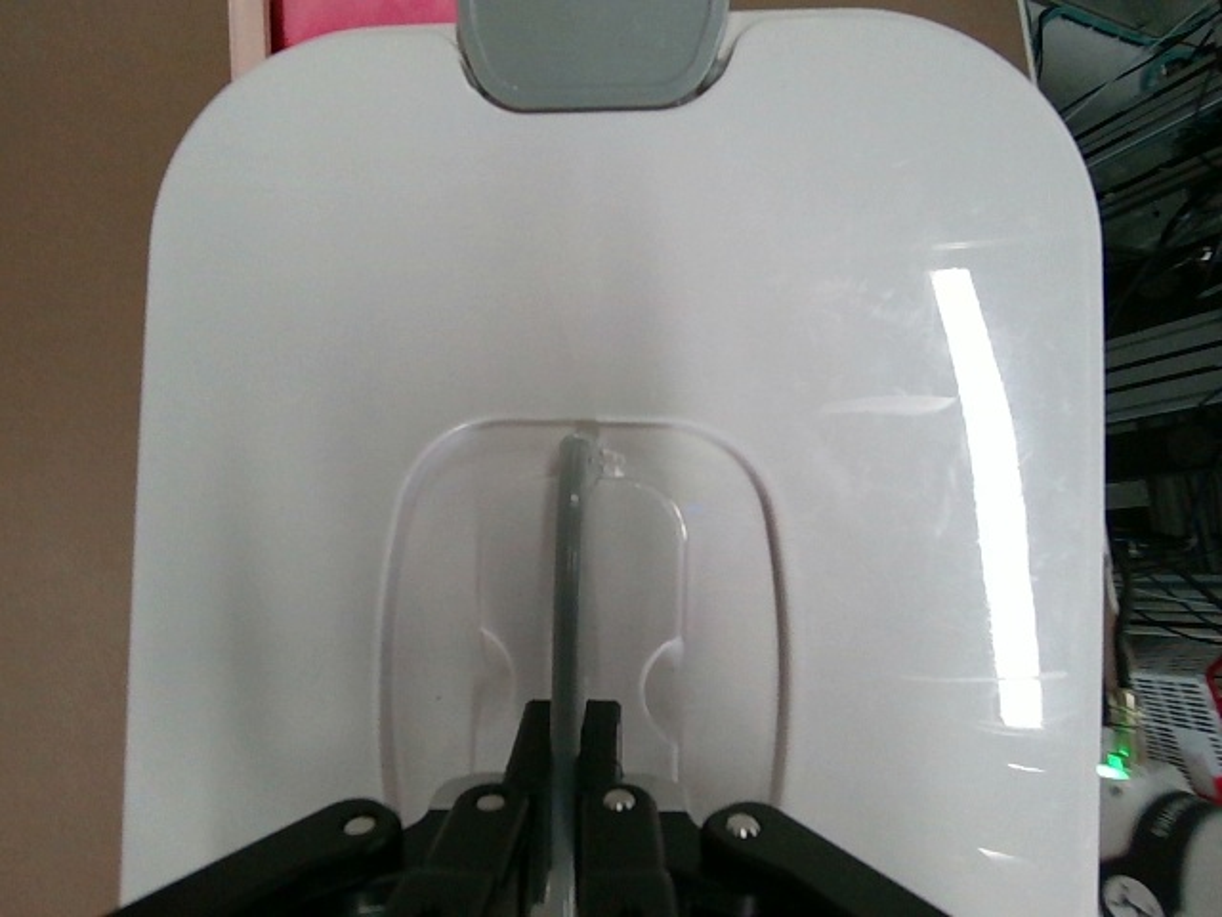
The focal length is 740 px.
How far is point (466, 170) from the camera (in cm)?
18.9
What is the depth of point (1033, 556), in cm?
18.4
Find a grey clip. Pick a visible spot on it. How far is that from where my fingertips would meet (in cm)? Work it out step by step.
Where the fingertips would meet: pixel (570, 746), depth: about 16.4 cm
Grey clip: pixel (541, 56), depth: about 18.1 cm
Ahead = object depth - fingertip depth = 18.1 - 16.4 = 1.7 cm
Right of the fingertips: about -0.8 cm
Down from the fingertips: about -16.3 cm
Distance = sqrt(ahead^2 + right^2 + down^2) = sqrt(1.7^2 + (-0.8)^2 + (-16.3)^2) = 16.4 cm
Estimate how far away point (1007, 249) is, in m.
0.185
